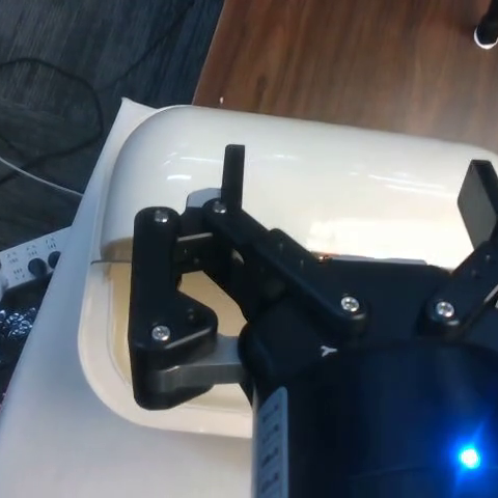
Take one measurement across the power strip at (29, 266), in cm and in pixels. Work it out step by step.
Actual size ≈ 9.3 cm
Opposite edges: (21, 243), (35, 280)
Size in the image = √((35 − 21)² + (280 − 243)²) = 40 px
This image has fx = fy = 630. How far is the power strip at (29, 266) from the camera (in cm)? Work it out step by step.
Depth = focal length × actual size ÷ size in the image = 630 × 9.3 ÷ 40 = 146.5 cm
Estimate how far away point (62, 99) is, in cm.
152.8
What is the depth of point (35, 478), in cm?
59.4
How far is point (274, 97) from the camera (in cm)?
70.9
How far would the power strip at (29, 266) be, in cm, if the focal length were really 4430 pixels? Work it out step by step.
Depth = focal length × actual size ÷ size in the image = 4430 × 9.3 ÷ 40 = 1030.0 cm
